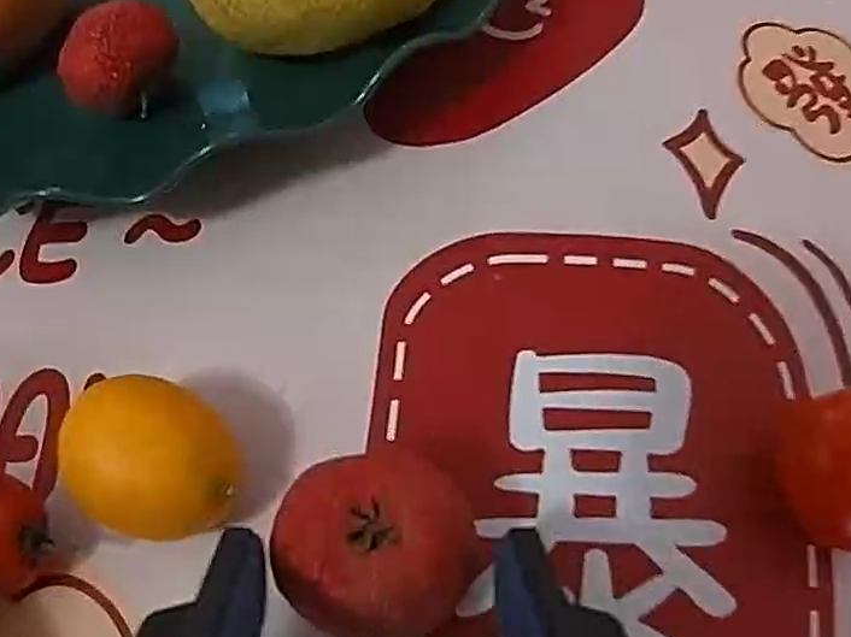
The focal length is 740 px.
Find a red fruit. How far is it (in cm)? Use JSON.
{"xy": [379, 550], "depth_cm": 11.0}
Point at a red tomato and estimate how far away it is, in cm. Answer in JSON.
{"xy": [841, 442], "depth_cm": 11.2}
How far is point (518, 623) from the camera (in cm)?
10.0
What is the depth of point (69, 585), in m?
0.145
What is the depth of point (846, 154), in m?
0.163
